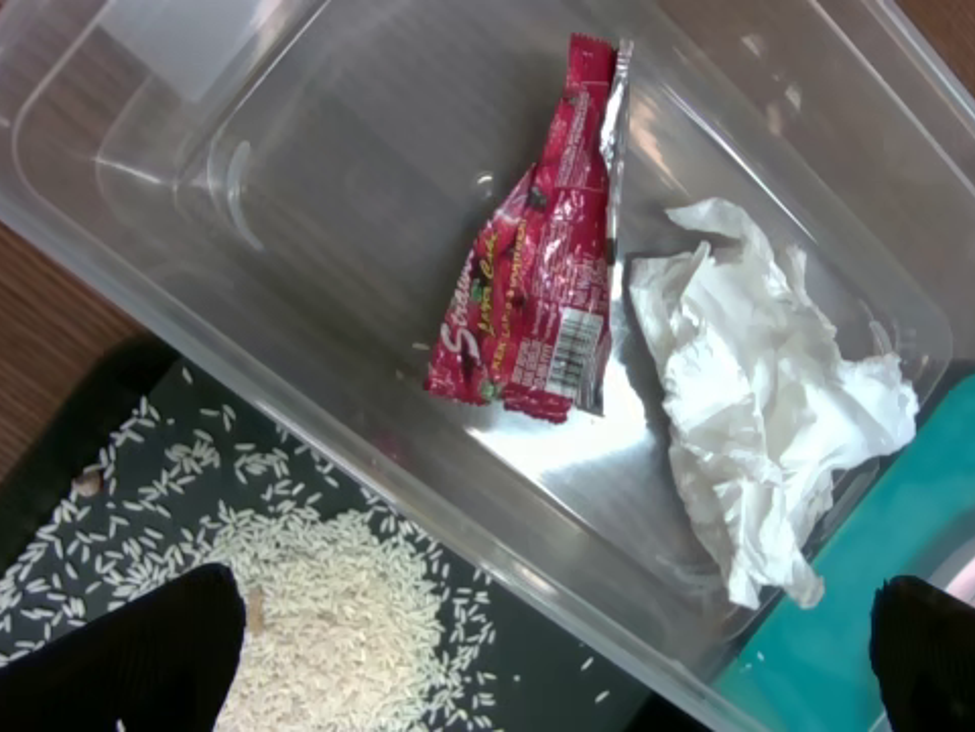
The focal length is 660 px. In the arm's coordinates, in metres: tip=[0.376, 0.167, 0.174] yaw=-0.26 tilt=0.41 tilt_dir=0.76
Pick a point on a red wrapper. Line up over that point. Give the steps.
Red wrapper: pixel (533, 285)
Where the gripper would land: (458, 403)
Offset right in the picture ≈ 0.025 m
Offset up in the picture ≈ 0.048 m
Picture right, in the arm's axes = (cos(yaw), sin(yaw)) = (cos(-0.26), sin(-0.26)) = (0.966, -0.257)
Picture up, in the arm's axes = (-sin(yaw), cos(yaw)) = (0.257, 0.966)
Move = offset right × picture right + offset up × picture up = 0.025 × (0.966, -0.257) + 0.048 × (0.257, 0.966) = (0.036, 0.040) m
Goal = tip + move = (0.376, 0.167) + (0.036, 0.040) = (0.412, 0.207) m
Distance to move = √(0.036² + 0.040²) = 0.054 m
Lined up to begin with (within 0.02 m)? 0.054 ≥ 0.02, so no
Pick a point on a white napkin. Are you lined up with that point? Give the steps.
White napkin: pixel (772, 415)
Where the gripper would land: (458, 403)
Offset right in the picture ≈ 0.119 m
Offset up in the picture ≈ -0.001 m
Picture right, in the arm's axes = (cos(yaw), sin(yaw)) = (cos(-0.26), sin(-0.26)) = (0.966, -0.257)
Picture up, in the arm's axes = (-sin(yaw), cos(yaw)) = (0.257, 0.966)
Move = offset right × picture right + offset up × picture up = 0.119 × (0.966, -0.257) + (-0.001) × (0.257, 0.966) = (0.115, -0.032) m
Goal = tip + move = (0.376, 0.167) + (0.115, -0.032) = (0.491, 0.135) m
Distance to move = √(0.115² + (-0.032)²) = 0.119 m
Lined up (within 0.02 m)? 0.119 ≥ 0.02, so no
